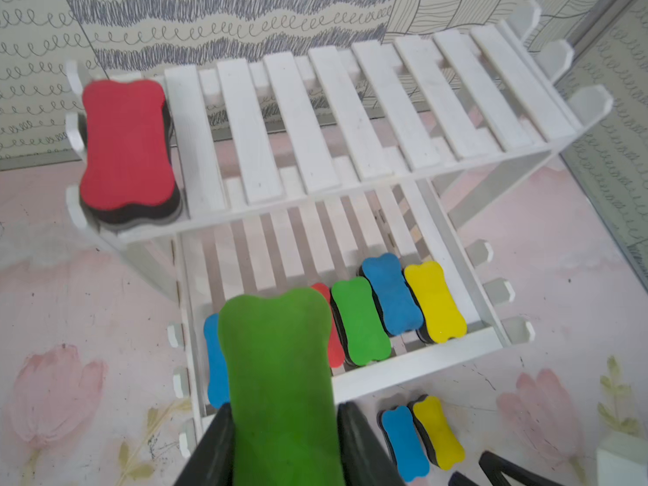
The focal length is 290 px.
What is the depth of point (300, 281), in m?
0.292
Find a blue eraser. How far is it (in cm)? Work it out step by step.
Location: (402, 316)
Opposite edges: (378, 300), (408, 287)
Size in pixels = sqrt((408 - 378)^2 + (300 - 287)^2) = 33 px
Real size ≈ 3.1 cm
Distance from the camera = focal length * real size / size in pixels = 290 * 3.1 / 33 = 27.2 cm
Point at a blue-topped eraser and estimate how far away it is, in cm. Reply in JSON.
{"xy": [396, 424], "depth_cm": 35.2}
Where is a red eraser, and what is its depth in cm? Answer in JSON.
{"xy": [127, 185], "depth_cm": 12.6}
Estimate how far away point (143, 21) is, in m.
0.364
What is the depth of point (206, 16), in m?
0.375
